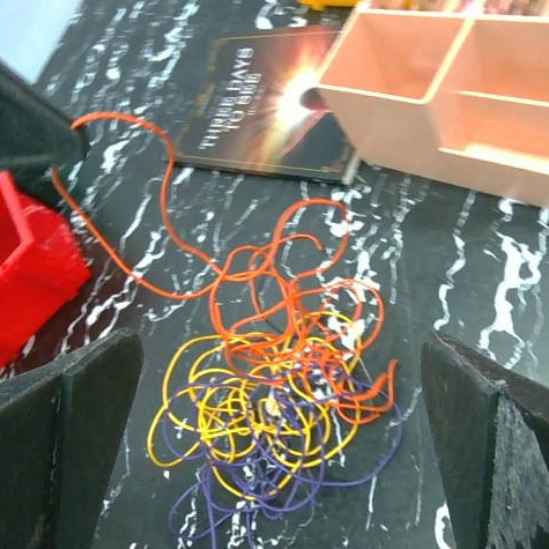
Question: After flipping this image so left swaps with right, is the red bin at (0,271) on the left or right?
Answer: right

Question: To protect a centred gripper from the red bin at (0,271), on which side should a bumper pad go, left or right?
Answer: left

